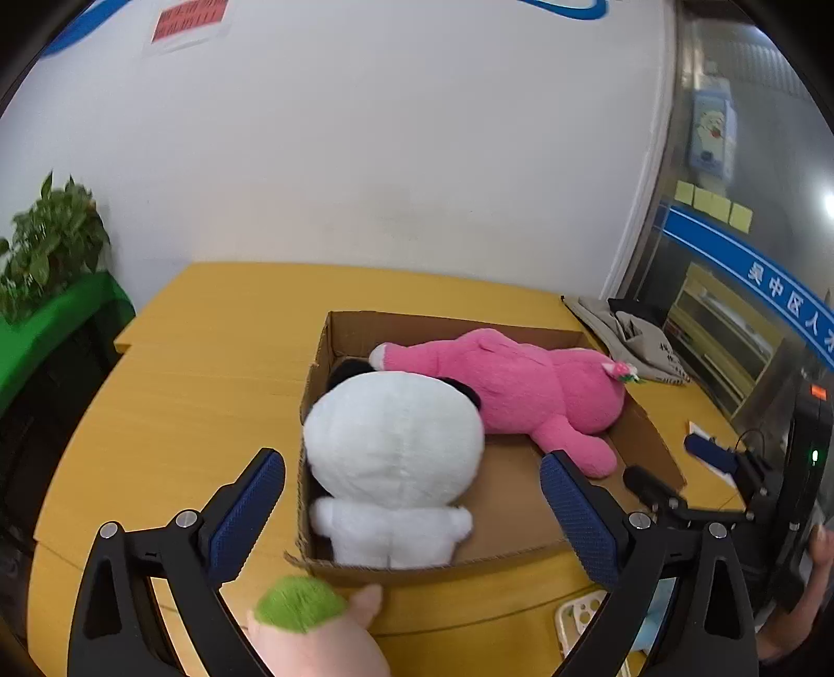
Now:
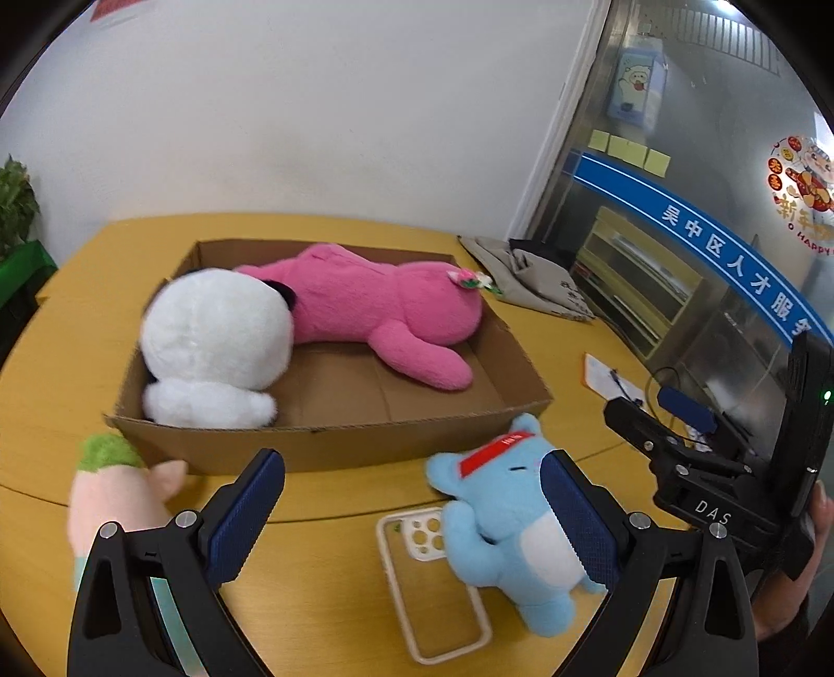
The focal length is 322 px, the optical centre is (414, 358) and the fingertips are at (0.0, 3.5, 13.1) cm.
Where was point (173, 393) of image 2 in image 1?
[370, 521]
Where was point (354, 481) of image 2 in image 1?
[533, 576]
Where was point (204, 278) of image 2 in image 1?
[400, 389]
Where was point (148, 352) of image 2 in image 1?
[327, 471]
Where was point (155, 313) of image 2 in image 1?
[341, 431]
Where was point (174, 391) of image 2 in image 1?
[371, 519]
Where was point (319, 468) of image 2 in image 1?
[504, 569]
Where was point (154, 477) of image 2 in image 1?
[354, 609]
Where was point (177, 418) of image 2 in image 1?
[374, 545]
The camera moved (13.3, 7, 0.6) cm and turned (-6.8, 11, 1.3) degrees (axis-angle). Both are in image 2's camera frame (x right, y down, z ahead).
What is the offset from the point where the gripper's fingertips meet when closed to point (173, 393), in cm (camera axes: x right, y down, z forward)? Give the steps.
Match in image 1: (370, 521)
Lens distortion: too large to triangulate
Depth ≈ 21.8 cm
Right of the camera ≈ -20.7 cm
Down from the camera ≈ 3.1 cm
From the fingertips = (right, down, depth) − fingertips = (-20.7, 3.1, 21.8) − (0.0, 3.5, 13.1) = (-20.7, -0.4, 8.7) cm
Between the fingers? no
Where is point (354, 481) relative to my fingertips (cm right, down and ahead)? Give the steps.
Match in image 1: (533, 576)
Lens distortion: too large to triangulate
Depth ≈ 29.8 cm
Right of the camera ≈ -5.9 cm
Down from the camera ≈ 12.2 cm
From the fingertips = (right, down, depth) − fingertips = (-5.9, 12.2, 29.8) − (0.0, 3.5, 13.1) = (-5.9, 8.7, 16.7) cm
Between the fingers? no
